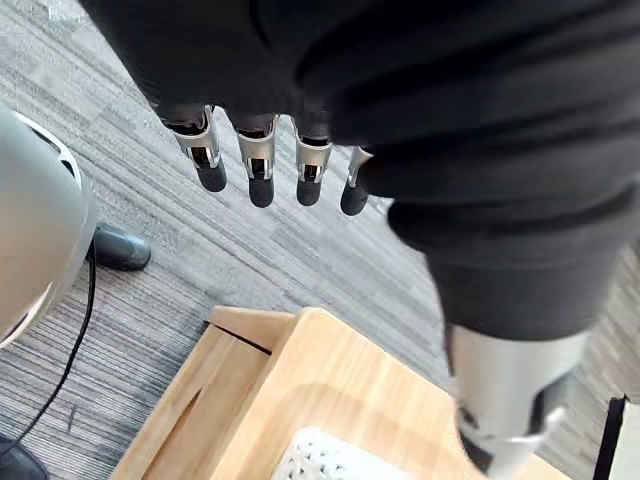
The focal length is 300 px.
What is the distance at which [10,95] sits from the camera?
509 mm

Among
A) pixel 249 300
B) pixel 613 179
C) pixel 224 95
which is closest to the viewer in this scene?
pixel 613 179

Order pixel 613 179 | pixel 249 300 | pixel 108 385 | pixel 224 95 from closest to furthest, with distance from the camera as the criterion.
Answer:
pixel 613 179
pixel 224 95
pixel 108 385
pixel 249 300

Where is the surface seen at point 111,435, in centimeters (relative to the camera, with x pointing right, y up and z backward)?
(-35.4, -30.3, -49.1)

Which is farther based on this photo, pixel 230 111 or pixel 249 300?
pixel 249 300

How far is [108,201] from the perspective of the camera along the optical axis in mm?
545

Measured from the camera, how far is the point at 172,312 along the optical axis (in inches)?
22.05

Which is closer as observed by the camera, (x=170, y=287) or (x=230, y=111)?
(x=230, y=111)

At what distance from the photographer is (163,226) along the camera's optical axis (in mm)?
578

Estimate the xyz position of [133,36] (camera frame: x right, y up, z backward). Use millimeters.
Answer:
(-38, 41, -59)

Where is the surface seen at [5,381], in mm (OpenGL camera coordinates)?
(-485, -198, -445)

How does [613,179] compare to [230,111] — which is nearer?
[613,179]

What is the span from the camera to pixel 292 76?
6.0 centimetres

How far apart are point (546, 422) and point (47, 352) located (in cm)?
64.5

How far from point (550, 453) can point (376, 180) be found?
1248 millimetres

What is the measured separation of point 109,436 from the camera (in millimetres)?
490

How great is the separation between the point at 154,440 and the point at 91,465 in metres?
0.16

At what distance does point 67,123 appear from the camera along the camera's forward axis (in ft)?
1.76

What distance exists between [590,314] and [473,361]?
0.081ft

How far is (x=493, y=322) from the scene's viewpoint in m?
0.06

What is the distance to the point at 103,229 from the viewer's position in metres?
0.51

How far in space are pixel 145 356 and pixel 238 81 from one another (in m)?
0.59

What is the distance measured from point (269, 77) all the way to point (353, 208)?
12.1 centimetres
